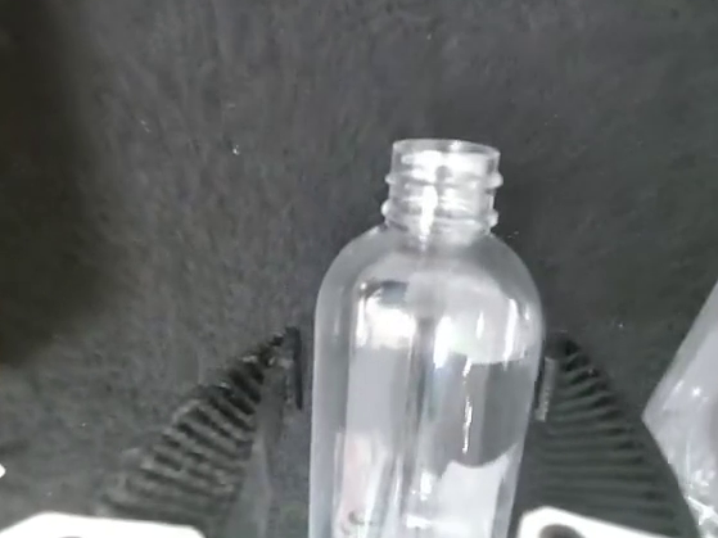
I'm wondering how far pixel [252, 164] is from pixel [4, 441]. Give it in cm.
9.3 centimeters
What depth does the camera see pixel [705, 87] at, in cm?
11.6 centimeters
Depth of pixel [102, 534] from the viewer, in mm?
89 millimeters
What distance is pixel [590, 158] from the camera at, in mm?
120 millimeters
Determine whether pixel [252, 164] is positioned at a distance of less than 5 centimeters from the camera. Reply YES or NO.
NO
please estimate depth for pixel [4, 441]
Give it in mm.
141 millimeters
